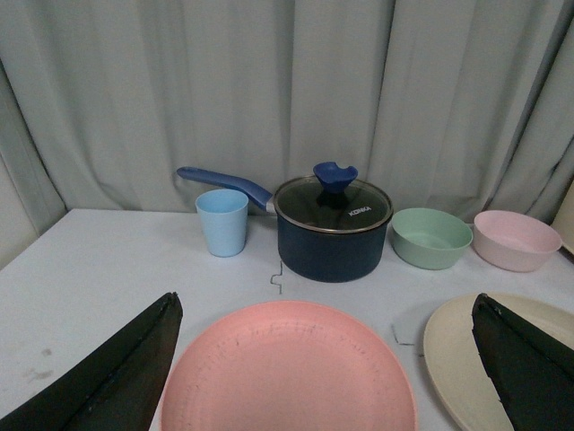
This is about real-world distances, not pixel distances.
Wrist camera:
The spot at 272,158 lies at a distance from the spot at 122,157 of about 0.247m.
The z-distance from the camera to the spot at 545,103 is 0.503m.
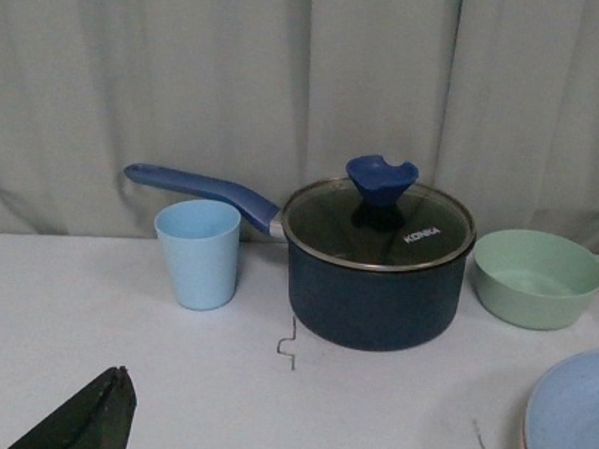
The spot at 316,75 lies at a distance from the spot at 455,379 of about 0.290m.
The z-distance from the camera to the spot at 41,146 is 0.582m.
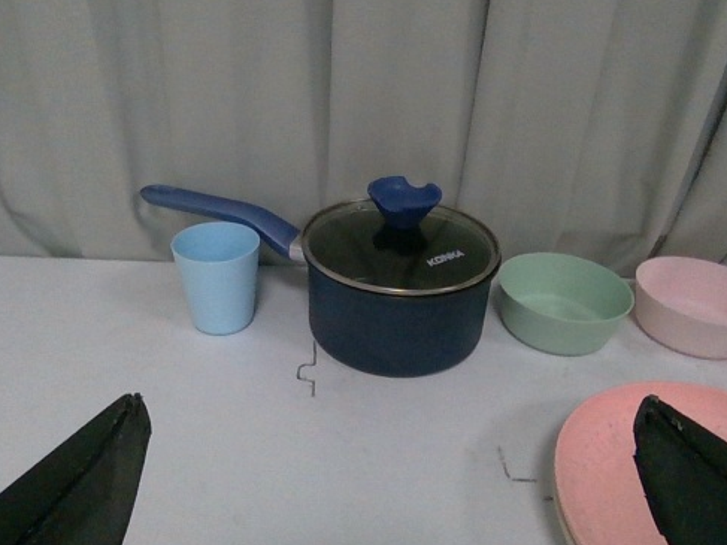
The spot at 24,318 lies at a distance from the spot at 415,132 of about 0.410m.
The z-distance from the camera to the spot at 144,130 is 0.547m.
